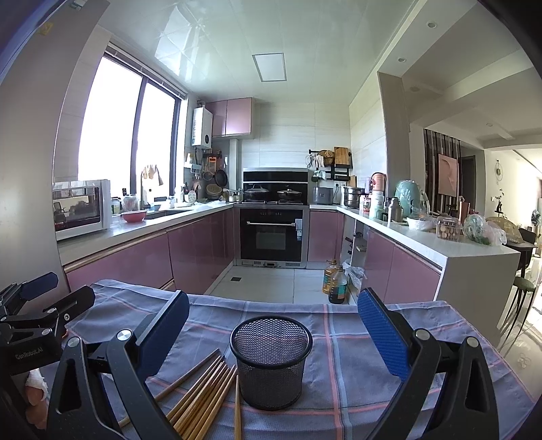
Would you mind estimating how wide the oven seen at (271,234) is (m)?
0.86m
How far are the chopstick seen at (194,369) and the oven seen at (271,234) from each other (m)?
2.20m
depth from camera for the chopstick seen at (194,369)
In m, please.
0.23m
